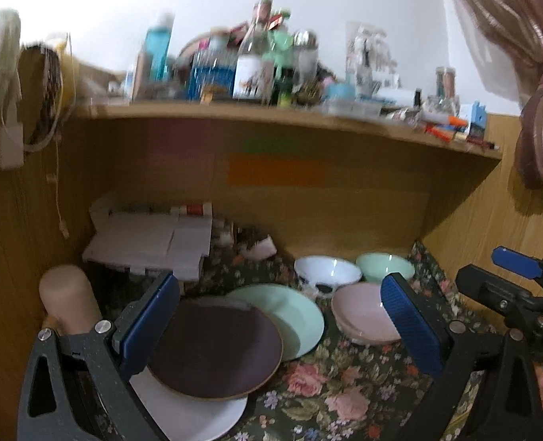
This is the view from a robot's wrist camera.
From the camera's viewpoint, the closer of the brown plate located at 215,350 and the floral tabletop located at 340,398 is the floral tabletop.
